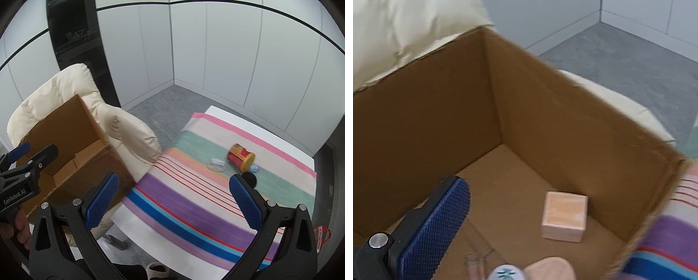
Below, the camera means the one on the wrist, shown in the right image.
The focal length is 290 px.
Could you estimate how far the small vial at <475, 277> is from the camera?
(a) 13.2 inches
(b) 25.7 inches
(a) 13.2 inches
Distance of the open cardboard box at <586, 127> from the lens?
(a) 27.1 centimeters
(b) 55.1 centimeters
(a) 27.1 centimeters
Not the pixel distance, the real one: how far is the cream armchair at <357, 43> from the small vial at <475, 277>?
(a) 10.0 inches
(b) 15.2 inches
(b) 15.2 inches
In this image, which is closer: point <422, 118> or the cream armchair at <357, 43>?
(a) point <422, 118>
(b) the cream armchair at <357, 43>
(a) point <422, 118>
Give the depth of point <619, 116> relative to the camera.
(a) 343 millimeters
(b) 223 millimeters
(b) 223 millimeters
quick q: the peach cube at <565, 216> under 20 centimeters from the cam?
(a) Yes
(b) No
(b) No
